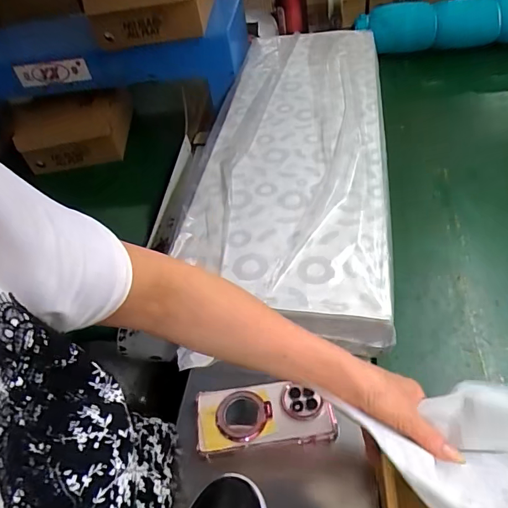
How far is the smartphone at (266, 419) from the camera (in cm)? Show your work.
Opposite edges: (196, 426), (333, 409)
Physical size across the view ≈ 16.3 cm
Size in pixels = √((333 - 196)² + (426 - 409)²) = 138 px
Focal length ≈ 440 px
Distance from the camera = focal length · physical size / size in pixels = 440 · 16.3 / 138 = 52.0 cm
